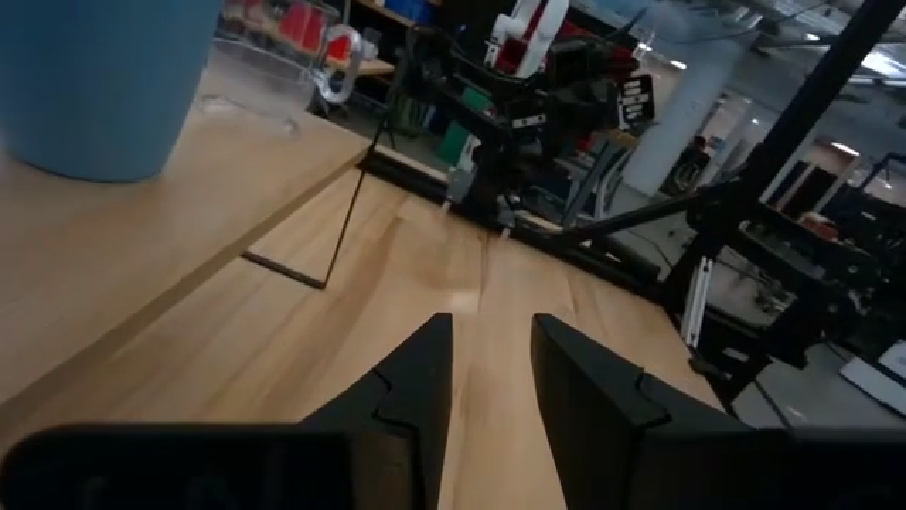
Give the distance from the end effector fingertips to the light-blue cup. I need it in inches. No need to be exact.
6 inches.

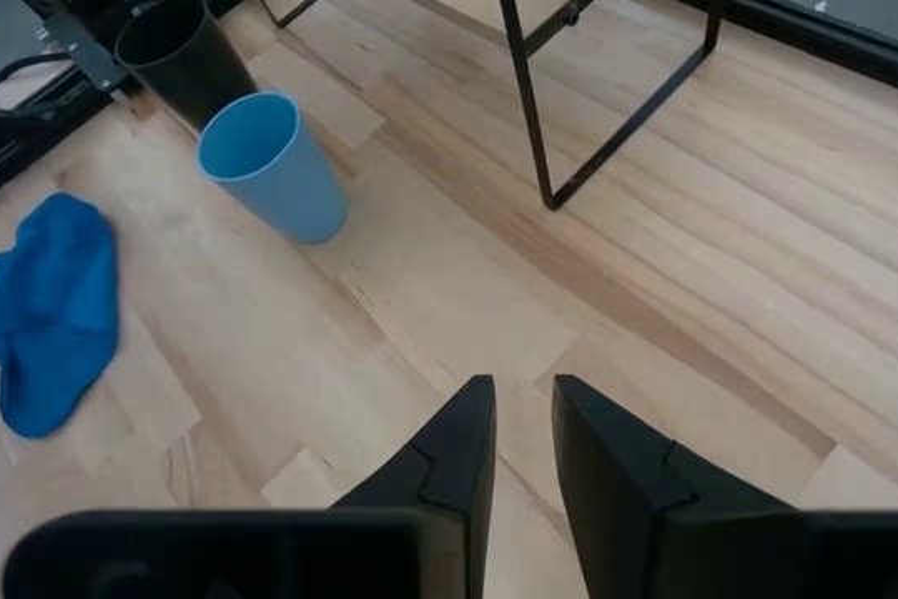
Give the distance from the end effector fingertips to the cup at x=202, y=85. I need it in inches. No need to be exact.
17 inches.

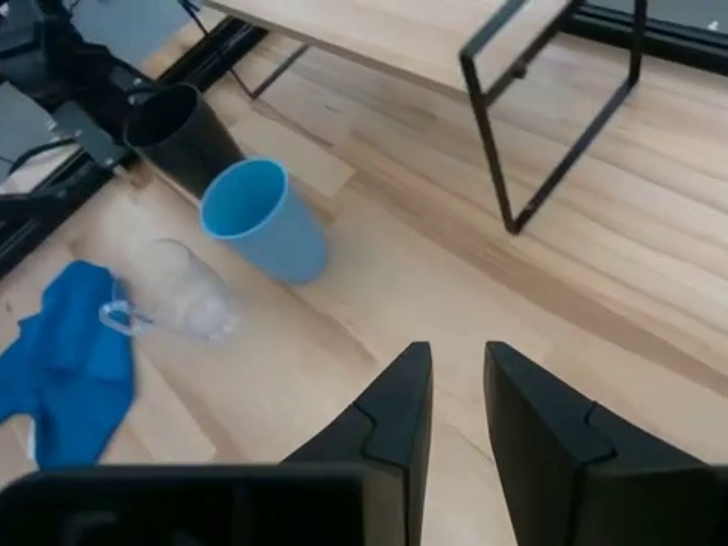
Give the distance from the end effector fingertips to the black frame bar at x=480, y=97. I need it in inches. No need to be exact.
9 inches.

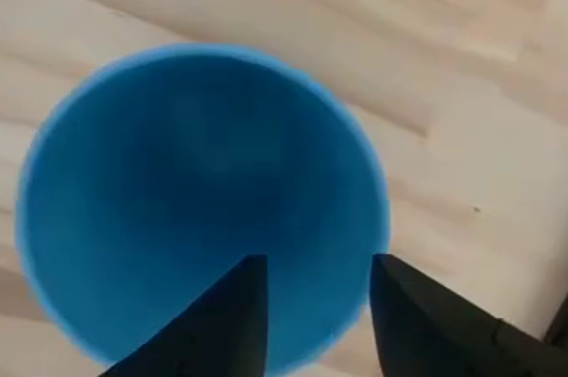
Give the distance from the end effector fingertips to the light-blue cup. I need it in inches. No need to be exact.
4 inches.

